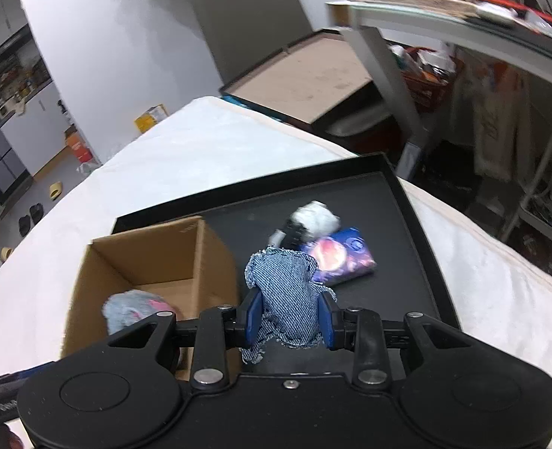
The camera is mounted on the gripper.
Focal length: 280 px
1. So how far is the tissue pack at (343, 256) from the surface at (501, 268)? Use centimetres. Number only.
17.9
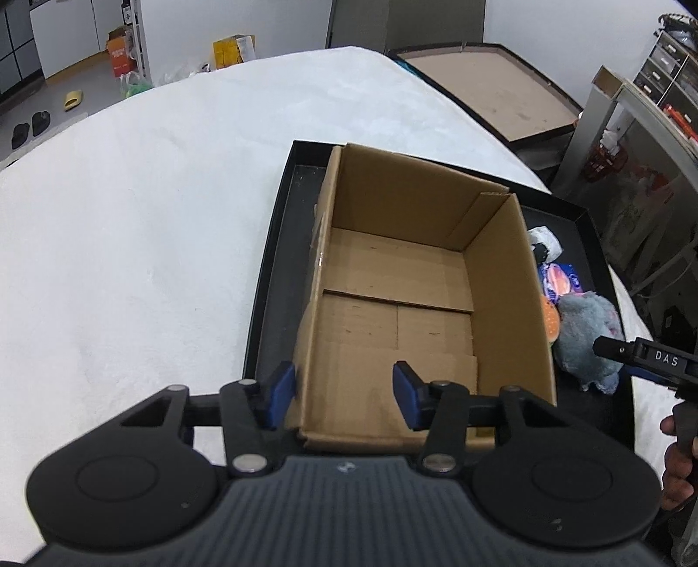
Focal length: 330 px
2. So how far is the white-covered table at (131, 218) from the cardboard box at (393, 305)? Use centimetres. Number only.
27.8
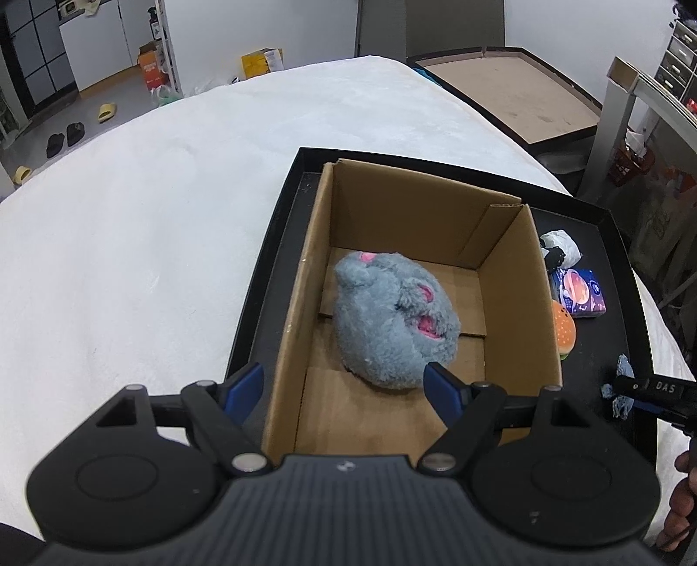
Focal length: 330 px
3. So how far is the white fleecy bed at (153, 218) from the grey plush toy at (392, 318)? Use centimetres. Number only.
29.0
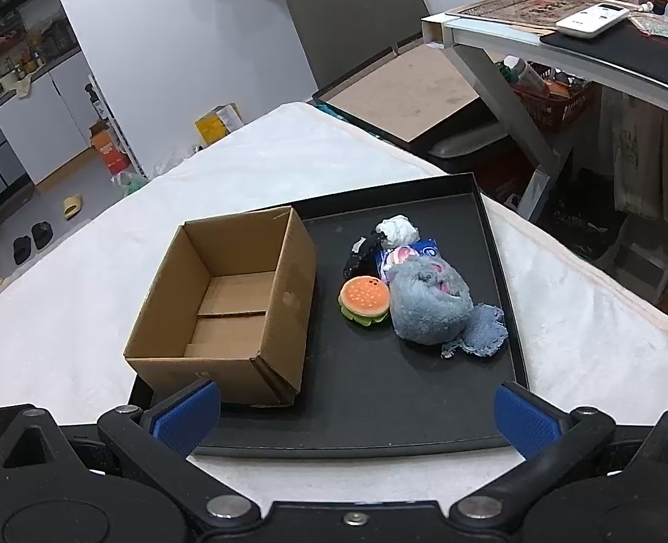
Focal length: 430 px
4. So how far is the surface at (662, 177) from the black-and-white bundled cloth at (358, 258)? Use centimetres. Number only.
53.2
